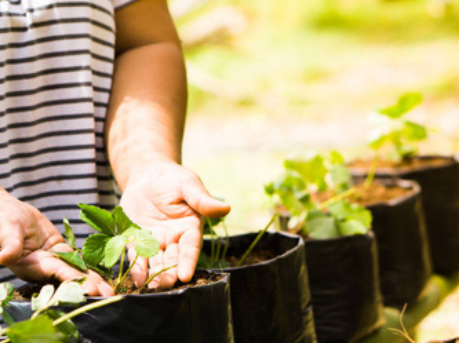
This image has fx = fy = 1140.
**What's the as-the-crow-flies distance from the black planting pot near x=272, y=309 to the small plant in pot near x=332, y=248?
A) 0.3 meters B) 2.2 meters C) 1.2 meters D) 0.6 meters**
A

